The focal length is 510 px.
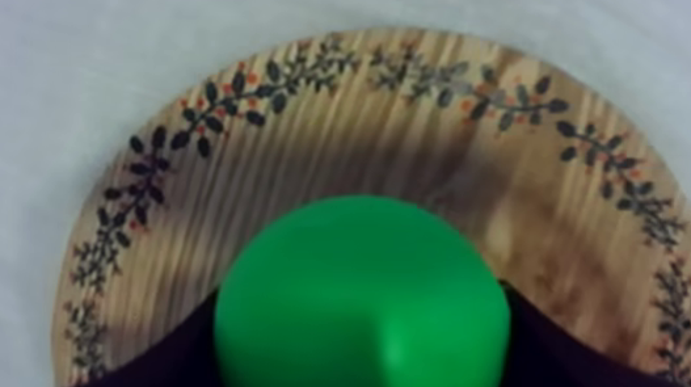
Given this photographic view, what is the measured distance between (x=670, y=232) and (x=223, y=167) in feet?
0.672

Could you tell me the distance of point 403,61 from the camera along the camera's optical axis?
20.2 centimetres

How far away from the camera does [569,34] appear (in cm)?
20.8

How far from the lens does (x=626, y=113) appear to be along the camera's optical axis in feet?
0.685

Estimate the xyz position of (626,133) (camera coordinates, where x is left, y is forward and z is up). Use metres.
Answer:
(-0.125, 0.200, 0.028)

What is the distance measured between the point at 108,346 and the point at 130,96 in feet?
0.383

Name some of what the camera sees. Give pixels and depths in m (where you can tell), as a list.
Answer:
- pear [359, 312]
- board [306, 141]: 0.206 m

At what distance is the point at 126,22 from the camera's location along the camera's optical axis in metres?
0.215

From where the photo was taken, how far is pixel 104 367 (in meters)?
0.212

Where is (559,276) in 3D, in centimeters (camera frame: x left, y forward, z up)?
(-9.6, 21.1, -3.7)

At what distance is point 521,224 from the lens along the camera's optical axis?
210 mm

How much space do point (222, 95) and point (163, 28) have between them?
51 millimetres

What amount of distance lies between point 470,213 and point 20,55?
0.236m

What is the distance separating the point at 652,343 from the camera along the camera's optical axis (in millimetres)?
207

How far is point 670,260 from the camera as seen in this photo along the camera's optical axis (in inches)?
8.00
